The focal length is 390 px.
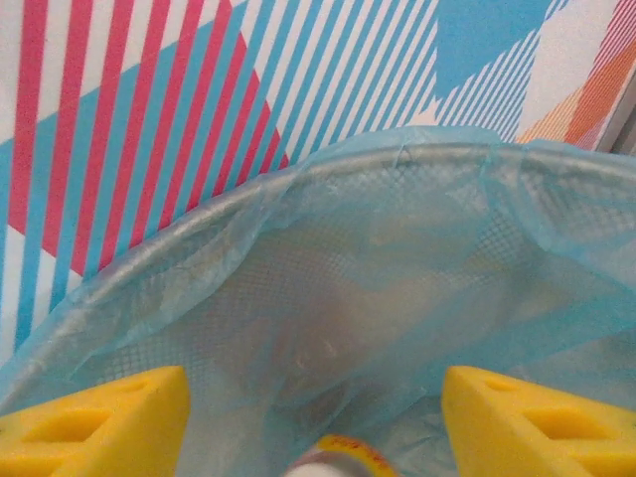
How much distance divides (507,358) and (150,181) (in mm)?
174

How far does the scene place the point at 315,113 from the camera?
0.505ft

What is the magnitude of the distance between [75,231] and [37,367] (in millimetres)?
43

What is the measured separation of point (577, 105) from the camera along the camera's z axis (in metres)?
0.326

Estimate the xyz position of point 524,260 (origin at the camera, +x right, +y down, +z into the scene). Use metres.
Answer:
(0.077, 0.008, 0.142)

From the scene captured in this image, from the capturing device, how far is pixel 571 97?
309mm

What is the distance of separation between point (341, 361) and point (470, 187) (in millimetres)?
132

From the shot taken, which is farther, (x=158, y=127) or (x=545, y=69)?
(x=545, y=69)

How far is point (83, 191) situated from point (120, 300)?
0.037 meters

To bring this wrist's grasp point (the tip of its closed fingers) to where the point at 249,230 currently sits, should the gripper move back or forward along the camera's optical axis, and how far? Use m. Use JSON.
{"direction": "forward", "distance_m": 0.046}

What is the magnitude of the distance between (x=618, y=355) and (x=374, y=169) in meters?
0.110

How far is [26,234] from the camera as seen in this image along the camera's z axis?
0.113m

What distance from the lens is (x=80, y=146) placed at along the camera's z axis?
10.8 cm

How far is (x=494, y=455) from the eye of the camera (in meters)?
0.069

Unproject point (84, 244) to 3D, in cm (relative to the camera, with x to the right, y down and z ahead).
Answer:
(-7.4, 0.2, 12.6)

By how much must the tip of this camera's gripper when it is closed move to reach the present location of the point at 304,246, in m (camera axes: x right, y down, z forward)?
(-0.004, -0.032, 0.063)

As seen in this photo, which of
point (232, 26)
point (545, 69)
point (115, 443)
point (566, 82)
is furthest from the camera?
point (566, 82)

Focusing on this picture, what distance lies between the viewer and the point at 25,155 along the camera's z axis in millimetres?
101

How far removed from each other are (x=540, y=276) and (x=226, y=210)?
118 millimetres

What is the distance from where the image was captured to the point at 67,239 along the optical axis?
0.122m

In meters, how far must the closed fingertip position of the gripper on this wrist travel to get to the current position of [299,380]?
0.136

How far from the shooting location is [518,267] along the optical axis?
14.6 centimetres

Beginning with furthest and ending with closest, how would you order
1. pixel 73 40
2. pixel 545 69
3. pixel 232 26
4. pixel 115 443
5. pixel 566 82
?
1. pixel 566 82
2. pixel 545 69
3. pixel 232 26
4. pixel 73 40
5. pixel 115 443

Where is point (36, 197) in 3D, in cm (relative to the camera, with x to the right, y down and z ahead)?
(-7.8, -1.2, 10.9)

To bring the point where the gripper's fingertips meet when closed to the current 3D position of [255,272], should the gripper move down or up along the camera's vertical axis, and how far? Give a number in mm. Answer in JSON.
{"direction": "up", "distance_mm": 22}

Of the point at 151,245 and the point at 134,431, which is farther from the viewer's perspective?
the point at 151,245

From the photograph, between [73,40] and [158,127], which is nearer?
[73,40]
